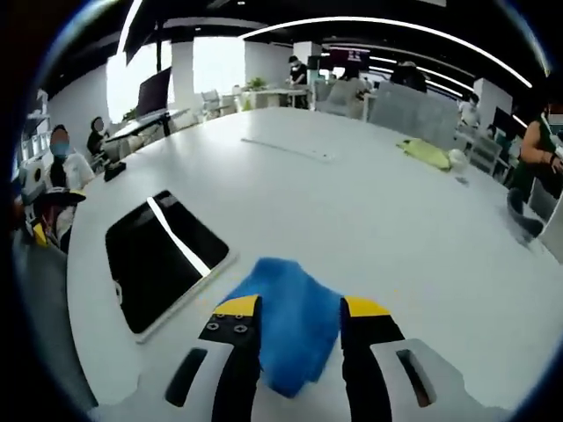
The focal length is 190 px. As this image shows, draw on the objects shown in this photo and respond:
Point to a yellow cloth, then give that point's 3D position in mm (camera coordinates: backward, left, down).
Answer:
(427, 151), at (-515, -486, -230)

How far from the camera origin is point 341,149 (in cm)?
45.8

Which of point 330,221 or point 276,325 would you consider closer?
point 276,325

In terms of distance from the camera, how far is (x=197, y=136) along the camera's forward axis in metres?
0.581

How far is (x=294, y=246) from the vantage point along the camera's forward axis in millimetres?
210

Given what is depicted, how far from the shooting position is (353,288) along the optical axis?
0.168 m

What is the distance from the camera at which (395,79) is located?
143.1 cm

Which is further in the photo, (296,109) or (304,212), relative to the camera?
(296,109)

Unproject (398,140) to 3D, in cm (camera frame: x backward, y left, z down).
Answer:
(-60.8, -41.3, -29.7)

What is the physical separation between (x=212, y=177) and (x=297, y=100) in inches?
172.12

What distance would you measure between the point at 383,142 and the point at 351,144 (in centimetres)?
15.6

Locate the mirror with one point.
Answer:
(163, 259)

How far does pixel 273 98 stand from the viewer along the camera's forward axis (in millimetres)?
3752

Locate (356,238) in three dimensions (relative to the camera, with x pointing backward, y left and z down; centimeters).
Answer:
(-22.0, -7.8, 2.9)

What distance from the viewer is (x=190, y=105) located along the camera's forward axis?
3.502m

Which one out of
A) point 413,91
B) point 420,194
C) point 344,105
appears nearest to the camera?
point 420,194

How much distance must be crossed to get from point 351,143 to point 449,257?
1.359ft

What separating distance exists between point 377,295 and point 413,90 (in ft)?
3.291

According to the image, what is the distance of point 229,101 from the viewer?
380.2 cm

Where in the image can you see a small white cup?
(457, 160)
